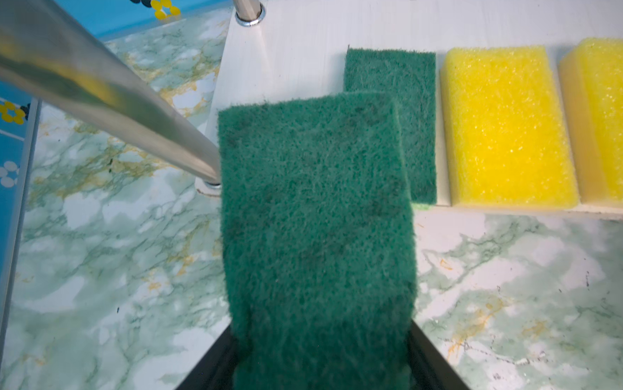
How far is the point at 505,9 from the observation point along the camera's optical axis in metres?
0.200

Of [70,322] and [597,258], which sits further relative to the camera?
[70,322]

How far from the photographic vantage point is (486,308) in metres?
0.204

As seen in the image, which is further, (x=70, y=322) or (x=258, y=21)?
(x=70, y=322)

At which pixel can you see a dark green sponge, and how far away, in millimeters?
[407,85], 172 millimeters

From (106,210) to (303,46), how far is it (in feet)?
0.900

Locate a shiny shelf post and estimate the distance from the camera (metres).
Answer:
(115, 99), 0.109 metres

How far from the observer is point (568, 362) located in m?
0.187

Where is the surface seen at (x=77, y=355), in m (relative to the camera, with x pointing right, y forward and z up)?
(-0.223, 0.243, -0.143)

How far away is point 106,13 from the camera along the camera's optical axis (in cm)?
35.5

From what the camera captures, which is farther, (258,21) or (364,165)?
(258,21)

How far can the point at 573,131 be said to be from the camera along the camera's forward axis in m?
0.158

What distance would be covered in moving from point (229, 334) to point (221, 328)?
0.179m

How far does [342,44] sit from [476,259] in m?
0.222

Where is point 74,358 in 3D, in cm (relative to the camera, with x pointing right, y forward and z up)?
(-22.7, 24.3, -14.5)

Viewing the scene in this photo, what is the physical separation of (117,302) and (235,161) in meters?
0.266

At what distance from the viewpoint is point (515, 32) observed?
0.633 ft

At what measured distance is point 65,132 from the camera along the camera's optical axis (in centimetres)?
31.4

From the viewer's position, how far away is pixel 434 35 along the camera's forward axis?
0.203 m
